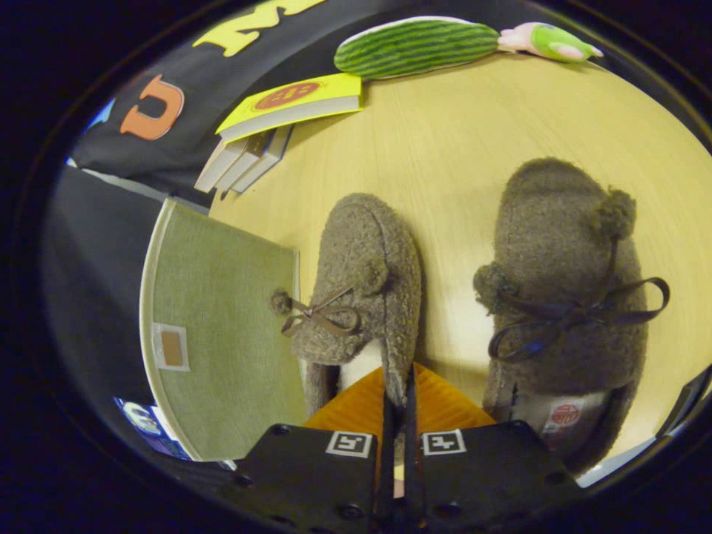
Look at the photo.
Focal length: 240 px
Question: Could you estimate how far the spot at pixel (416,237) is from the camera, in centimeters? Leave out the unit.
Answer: 20

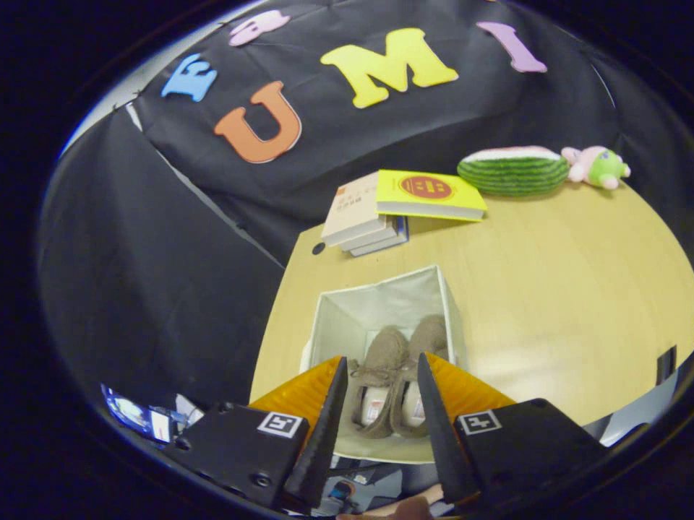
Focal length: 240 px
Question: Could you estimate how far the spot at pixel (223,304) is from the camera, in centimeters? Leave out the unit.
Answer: 91

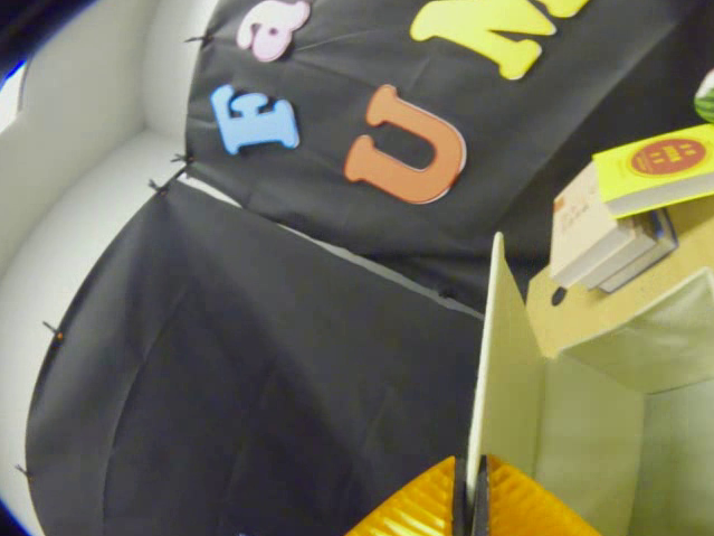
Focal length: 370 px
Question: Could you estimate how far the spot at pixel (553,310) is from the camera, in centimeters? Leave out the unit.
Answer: 74

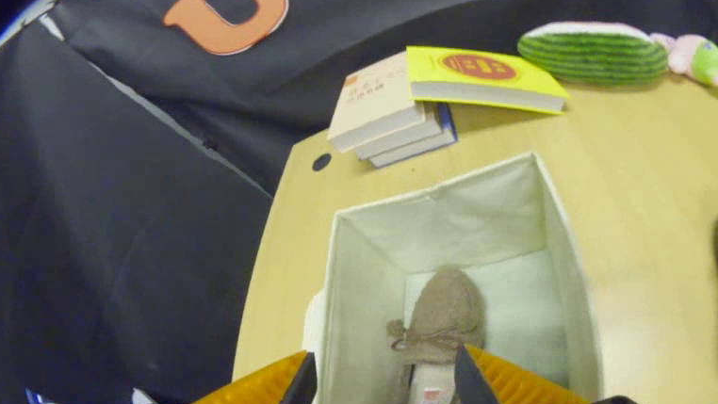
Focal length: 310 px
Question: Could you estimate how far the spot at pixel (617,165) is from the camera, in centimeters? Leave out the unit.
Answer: 32

